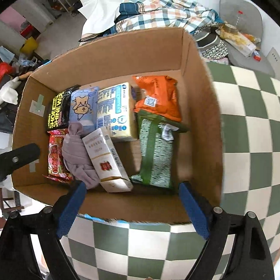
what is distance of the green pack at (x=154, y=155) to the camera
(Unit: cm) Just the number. 17.5
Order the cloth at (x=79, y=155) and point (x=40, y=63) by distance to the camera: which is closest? cloth at (x=79, y=155)
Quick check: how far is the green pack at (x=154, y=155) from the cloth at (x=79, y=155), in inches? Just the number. 5.0
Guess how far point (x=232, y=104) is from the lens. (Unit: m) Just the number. 0.220
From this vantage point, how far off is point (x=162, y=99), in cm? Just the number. 19.3
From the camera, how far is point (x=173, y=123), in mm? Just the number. 192
